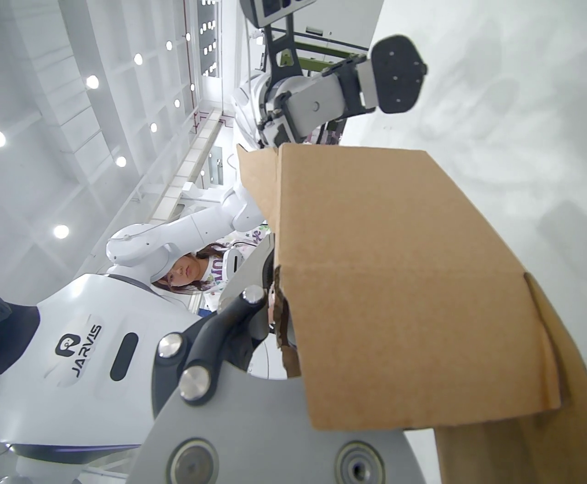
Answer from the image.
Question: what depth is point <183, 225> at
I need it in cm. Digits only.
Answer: 50.8

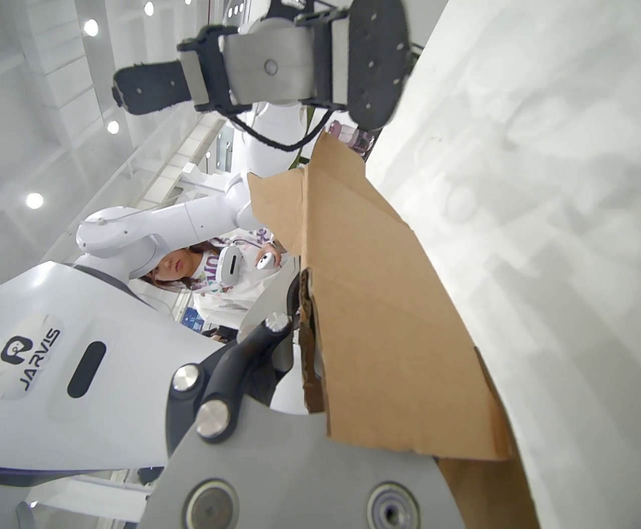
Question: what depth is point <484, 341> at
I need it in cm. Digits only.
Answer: 21.3

